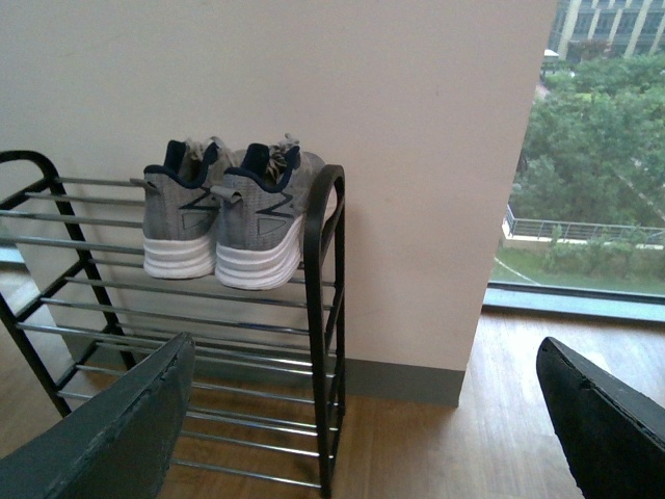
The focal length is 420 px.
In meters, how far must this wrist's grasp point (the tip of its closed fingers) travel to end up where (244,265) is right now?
0.322

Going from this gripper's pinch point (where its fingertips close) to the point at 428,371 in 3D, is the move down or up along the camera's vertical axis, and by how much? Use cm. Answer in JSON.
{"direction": "down", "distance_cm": 21.0}

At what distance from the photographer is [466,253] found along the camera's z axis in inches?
24.79

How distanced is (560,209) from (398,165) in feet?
2.195

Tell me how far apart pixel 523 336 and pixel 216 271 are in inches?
36.63

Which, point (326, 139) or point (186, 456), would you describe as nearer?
point (326, 139)

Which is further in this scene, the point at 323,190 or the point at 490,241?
the point at 490,241

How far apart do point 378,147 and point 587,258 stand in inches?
33.19

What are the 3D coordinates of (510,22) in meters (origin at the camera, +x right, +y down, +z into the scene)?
(0.199, -0.260, 0.458)

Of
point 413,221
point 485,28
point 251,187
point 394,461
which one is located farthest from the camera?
point 394,461

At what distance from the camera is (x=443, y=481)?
764 mm

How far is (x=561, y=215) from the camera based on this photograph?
1.041 metres

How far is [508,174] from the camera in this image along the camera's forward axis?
1.817 feet

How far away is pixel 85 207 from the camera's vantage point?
0.675m

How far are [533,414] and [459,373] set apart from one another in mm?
232

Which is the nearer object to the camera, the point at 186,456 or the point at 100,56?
the point at 100,56

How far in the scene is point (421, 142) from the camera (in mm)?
546

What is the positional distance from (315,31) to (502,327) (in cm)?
91.8

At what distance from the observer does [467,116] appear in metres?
0.520

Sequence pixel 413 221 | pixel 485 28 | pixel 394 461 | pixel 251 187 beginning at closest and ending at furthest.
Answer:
1. pixel 251 187
2. pixel 485 28
3. pixel 413 221
4. pixel 394 461

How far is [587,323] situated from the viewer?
3.696ft

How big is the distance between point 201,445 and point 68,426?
87.6 cm

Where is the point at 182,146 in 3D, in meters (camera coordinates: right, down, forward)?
(-0.150, -0.108, 0.412)

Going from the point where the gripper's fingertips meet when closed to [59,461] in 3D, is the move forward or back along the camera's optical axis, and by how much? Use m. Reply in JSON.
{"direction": "back", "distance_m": 0.040}

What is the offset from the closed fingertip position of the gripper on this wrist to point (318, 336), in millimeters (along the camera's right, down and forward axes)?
(-23, 64, 337)

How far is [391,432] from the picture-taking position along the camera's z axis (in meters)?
0.852

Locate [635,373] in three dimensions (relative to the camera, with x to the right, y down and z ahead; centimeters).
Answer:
(72.9, 28.7, 98.7)
